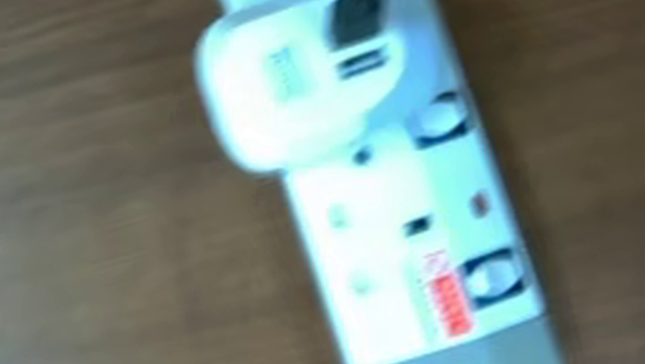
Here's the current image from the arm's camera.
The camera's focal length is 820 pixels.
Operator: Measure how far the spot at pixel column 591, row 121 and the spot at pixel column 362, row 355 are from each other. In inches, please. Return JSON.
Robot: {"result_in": 4.5}
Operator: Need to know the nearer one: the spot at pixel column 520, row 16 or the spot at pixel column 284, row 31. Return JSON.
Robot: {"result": "spot at pixel column 284, row 31"}
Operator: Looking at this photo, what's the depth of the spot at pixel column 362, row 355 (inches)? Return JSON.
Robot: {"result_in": 10.6}
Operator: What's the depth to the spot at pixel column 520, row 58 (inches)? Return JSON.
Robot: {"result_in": 12.0}
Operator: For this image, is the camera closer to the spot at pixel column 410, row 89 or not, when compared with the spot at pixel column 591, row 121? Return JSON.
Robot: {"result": true}
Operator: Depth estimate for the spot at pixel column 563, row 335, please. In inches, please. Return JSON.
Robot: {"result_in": 11.8}
